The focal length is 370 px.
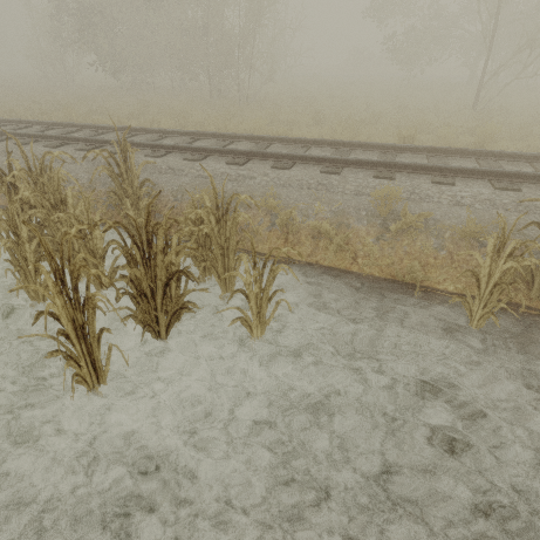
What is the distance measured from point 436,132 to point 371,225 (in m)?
7.99

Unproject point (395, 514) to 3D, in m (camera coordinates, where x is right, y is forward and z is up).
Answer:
(0.92, 2.91, -1.81)

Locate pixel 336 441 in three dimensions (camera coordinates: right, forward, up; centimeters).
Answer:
(58, 340, -150)

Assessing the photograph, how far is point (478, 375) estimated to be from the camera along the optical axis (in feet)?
13.3

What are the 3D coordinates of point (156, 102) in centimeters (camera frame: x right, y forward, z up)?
(-580, 1845, 854)

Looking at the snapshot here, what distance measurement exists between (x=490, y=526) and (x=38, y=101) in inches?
893

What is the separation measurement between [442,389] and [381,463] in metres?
1.12

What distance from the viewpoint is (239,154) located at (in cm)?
807

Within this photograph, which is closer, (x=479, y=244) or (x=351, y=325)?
(x=351, y=325)

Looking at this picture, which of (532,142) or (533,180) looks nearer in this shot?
(533,180)

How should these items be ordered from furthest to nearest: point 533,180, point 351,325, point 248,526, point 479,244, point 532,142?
point 532,142
point 533,180
point 479,244
point 351,325
point 248,526

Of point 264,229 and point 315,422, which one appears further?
point 264,229

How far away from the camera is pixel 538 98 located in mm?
18932

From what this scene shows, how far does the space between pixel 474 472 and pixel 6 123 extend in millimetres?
14472

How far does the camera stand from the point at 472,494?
10.1 ft

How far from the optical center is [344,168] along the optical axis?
7648 mm

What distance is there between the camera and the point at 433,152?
27.6 feet

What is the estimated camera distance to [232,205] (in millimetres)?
6530

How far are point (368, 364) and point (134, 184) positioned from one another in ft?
14.4

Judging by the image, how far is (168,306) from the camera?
4.36 meters

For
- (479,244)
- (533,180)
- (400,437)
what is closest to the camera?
(400,437)

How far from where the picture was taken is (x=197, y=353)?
425cm
